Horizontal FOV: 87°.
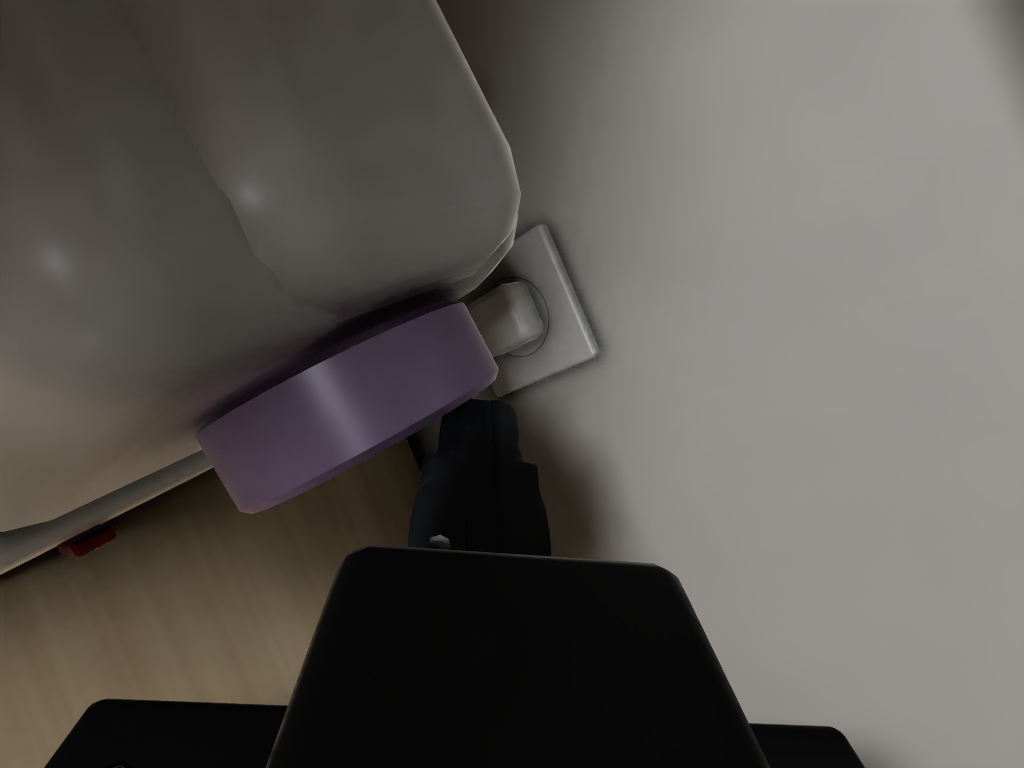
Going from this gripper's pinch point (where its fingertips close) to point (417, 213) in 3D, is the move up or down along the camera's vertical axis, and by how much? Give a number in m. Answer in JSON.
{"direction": "up", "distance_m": 0.048}

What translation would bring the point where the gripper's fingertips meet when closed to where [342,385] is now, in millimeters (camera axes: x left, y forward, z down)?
(26, -52, -12)

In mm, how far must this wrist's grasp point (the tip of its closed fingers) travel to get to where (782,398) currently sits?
173

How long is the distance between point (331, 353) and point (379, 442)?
2.2cm

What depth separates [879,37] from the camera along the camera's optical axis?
21.2cm

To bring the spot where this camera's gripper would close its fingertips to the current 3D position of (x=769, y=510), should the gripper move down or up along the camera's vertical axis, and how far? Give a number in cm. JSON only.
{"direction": "down", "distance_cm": 5.4}

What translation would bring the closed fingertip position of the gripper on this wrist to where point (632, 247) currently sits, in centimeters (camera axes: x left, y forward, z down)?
(-7.5, 12.4, -8.6)

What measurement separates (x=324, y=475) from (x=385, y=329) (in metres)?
0.034

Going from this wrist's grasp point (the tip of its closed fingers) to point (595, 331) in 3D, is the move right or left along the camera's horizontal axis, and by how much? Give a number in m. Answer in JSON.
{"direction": "right", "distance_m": 0.059}

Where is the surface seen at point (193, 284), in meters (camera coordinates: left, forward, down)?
(0.050, 0.084, -0.016)

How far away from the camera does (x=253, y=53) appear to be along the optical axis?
92mm

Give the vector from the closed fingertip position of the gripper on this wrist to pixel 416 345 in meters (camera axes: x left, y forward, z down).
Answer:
(0.011, -0.044, -0.021)

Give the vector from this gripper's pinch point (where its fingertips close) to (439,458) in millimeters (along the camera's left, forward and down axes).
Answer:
(7, -41, 5)

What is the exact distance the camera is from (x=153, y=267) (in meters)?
0.081

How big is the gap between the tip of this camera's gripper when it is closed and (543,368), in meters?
0.171

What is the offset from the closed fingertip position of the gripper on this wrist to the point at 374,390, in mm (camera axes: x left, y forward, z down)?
(19, -50, -11)

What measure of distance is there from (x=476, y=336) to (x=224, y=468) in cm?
6.9

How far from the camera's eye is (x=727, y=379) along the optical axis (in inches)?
10.98

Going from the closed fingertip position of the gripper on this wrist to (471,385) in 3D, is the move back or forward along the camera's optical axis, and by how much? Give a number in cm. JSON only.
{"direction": "back", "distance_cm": 3.6}

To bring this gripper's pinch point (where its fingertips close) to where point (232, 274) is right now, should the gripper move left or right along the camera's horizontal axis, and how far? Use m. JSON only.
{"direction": "left", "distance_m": 0.036}
